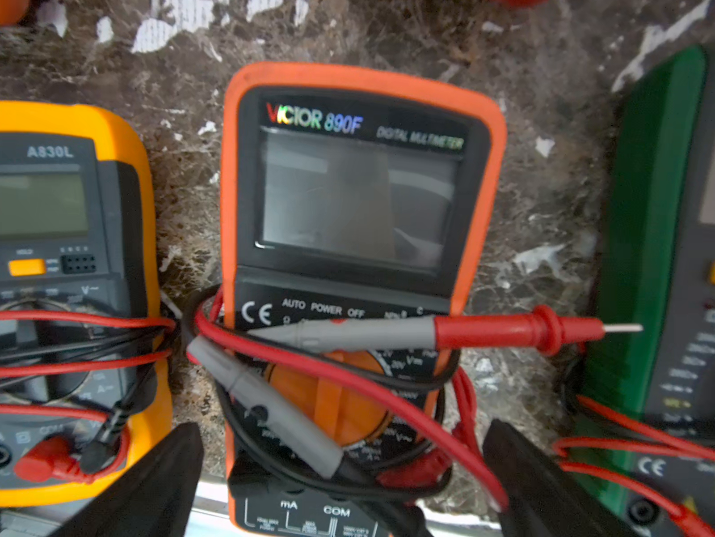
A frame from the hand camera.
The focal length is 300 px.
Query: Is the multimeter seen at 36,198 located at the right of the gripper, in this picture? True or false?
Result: False.
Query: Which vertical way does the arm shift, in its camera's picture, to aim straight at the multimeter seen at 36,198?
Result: Up.
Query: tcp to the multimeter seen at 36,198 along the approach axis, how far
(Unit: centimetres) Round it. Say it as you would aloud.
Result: Four centimetres.
